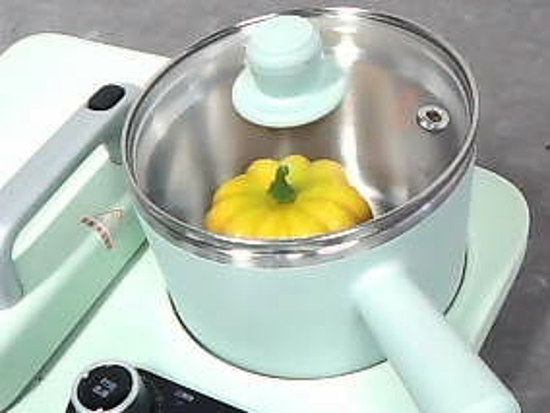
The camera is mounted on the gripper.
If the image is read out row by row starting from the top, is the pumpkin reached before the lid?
No.
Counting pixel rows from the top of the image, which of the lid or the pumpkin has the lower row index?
The lid.
